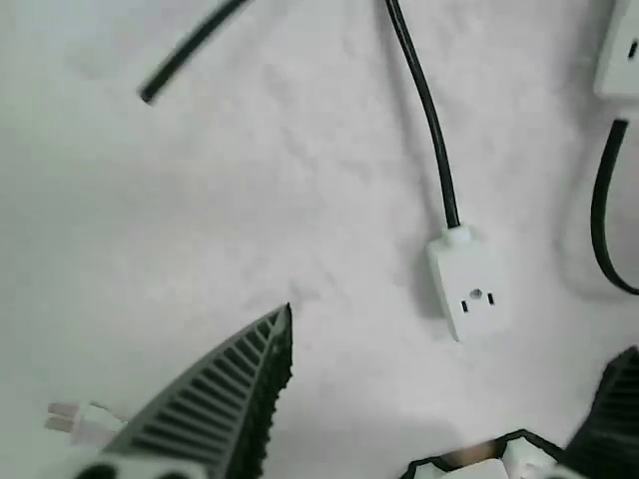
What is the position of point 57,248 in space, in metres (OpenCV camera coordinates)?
(-0.128, 0.003, 0.221)

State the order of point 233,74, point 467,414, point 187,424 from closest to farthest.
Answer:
point 187,424
point 233,74
point 467,414

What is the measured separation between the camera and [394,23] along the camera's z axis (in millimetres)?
175

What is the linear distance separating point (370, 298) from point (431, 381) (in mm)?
62

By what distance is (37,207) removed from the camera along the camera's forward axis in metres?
0.21

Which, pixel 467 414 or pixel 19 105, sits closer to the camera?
pixel 19 105

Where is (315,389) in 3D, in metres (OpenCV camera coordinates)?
(-0.003, 0.082, 0.250)

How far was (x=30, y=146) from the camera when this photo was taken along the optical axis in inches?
7.95

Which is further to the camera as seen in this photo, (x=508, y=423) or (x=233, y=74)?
(x=508, y=423)

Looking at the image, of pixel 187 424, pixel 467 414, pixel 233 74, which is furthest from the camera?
pixel 467 414

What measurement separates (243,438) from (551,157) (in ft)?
0.58

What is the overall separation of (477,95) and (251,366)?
14.9cm

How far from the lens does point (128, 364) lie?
0.807ft

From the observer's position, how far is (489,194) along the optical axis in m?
0.20

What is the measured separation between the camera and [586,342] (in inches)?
9.27

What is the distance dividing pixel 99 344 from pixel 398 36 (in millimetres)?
210

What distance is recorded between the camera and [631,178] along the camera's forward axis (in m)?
0.20

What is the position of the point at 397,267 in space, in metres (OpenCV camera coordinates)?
(0.038, 0.013, 0.220)

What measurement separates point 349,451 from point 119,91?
22.7 centimetres

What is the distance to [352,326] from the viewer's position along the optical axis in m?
0.23

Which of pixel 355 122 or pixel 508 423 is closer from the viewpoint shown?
pixel 355 122

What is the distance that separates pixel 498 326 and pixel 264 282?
112 millimetres

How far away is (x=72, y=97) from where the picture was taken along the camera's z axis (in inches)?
7.62
